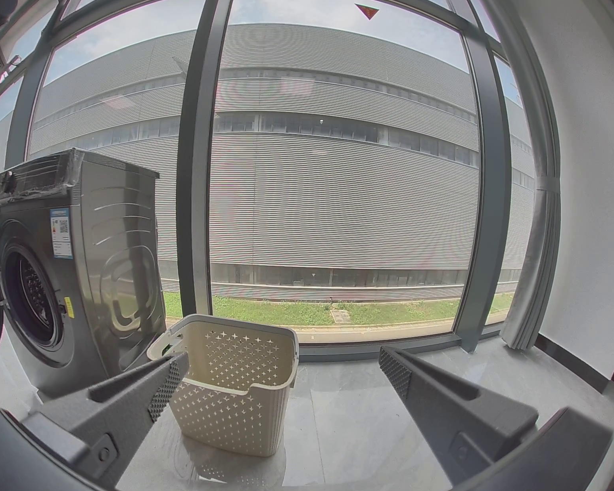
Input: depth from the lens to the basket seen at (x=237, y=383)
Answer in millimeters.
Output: Depth: 644 mm.
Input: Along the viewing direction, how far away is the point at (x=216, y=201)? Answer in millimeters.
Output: Maybe 809 mm.
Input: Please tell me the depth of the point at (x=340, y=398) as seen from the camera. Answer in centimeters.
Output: That's 71 cm.
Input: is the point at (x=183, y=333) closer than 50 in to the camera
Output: Yes
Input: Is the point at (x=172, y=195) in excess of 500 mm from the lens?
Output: Yes
